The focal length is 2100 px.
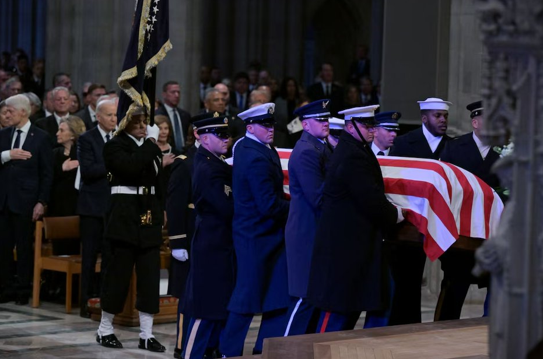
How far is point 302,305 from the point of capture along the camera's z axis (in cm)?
1313

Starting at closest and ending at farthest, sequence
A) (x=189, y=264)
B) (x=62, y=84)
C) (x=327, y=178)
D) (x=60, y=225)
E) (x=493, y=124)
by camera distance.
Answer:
(x=493, y=124)
(x=327, y=178)
(x=189, y=264)
(x=60, y=225)
(x=62, y=84)

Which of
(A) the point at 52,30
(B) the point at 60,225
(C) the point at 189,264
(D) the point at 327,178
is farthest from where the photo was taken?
(A) the point at 52,30

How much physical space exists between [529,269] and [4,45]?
56454 millimetres

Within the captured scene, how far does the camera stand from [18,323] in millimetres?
17356

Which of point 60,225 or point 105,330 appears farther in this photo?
point 60,225

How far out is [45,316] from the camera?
18.1 meters

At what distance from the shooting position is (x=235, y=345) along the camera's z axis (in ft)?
43.3

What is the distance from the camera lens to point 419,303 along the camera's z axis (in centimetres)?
1492

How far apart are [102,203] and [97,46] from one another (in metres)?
14.8

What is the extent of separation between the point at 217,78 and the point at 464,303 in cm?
1311

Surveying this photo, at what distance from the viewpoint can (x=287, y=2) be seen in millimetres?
42030

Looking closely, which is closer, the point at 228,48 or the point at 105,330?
the point at 105,330

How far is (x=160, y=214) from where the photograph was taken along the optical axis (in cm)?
1542

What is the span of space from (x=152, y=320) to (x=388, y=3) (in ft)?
29.4

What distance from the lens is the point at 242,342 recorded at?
13.2 m

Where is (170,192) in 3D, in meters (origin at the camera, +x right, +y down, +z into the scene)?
(-0.73, 0.09, 15.15)

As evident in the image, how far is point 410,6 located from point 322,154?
409 inches

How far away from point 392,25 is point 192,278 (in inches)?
408

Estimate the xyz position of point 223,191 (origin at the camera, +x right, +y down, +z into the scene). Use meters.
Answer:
(-0.31, 0.08, 13.60)

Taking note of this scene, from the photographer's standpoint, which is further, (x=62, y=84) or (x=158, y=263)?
(x=62, y=84)

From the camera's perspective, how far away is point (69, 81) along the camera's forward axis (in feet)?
96.7

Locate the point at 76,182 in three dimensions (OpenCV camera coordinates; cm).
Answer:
(-181, 2, 1950)
